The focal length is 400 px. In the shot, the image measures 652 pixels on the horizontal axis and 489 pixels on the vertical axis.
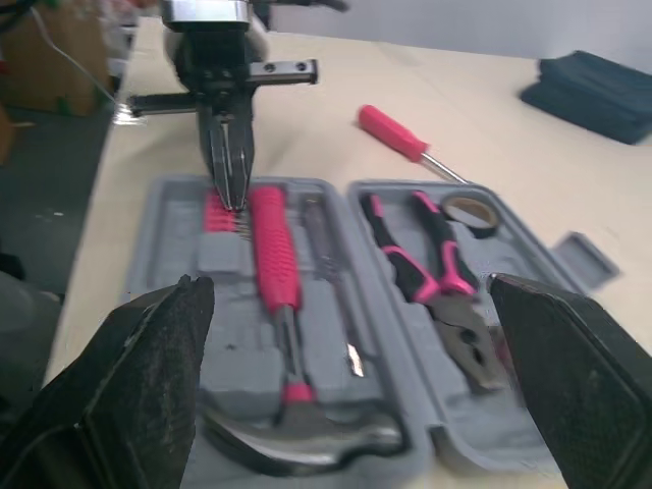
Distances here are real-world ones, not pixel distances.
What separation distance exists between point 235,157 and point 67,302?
11.9 cm

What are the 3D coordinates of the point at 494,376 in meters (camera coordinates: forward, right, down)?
(0.181, 0.076, 0.059)

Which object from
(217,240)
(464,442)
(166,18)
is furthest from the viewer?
(217,240)

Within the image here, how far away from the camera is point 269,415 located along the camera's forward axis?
0.16 metres

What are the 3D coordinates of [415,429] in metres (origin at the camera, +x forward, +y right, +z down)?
(0.152, 0.034, 0.070)

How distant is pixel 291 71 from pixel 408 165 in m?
0.15

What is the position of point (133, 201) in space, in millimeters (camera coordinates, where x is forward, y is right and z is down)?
(259, -124, -29)

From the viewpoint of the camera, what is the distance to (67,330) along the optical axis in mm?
182

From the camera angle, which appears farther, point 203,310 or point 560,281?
point 560,281

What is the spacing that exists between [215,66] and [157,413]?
0.22m

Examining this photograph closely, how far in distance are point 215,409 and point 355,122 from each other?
0.33 m

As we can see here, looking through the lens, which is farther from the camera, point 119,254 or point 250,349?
point 119,254

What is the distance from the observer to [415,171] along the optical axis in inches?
13.98

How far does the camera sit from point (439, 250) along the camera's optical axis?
24.5 cm

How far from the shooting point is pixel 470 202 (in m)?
0.30

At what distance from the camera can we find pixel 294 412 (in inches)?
5.99

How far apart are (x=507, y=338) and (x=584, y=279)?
0.18 metres

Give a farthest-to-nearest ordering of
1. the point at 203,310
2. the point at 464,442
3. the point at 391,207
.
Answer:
the point at 391,207 > the point at 464,442 > the point at 203,310

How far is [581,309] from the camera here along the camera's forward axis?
0.229 feet

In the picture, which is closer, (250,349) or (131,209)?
(250,349)

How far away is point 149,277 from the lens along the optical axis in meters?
0.20

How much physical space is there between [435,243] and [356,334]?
0.312 feet

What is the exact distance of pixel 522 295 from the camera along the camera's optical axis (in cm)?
8.4
